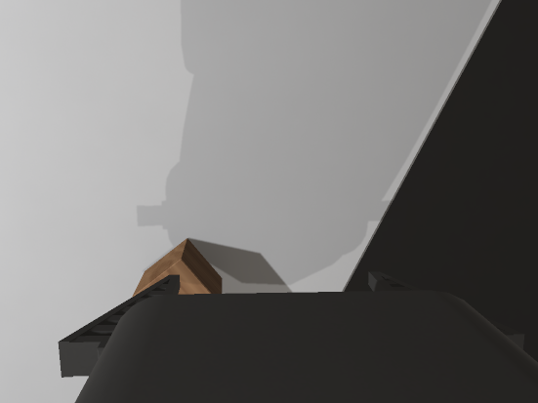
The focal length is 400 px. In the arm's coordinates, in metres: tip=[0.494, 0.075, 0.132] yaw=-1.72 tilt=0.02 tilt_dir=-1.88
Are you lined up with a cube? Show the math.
Cube: at (188, 268)
Spot straight below the gripper: (258, 221)
Error right in the image ~ -0.035 m
Error up in the image ~ -0.013 m
Image right, in the arm's axes = (cos(yaw), sin(yaw)) = (cos(-1.72), sin(-1.72)) = (-0.149, -0.989)
Image up, in the arm's axes = (-sin(yaw), cos(yaw)) = (0.989, -0.149)
Move = error right * image right + error up * image up = -0.035 * (-0.149, -0.989) + (-0.013) * (0.989, -0.149) = (-0.008, 0.037) m
New position = tip + move = (0.494, 0.075) + (-0.008, 0.037) = (0.486, 0.112) m
Distance to move = sqrt((-0.008)**2 + 0.037**2) = 0.038 m
Lined up (within 0.02 m)? 0.038 >= 0.02, so no
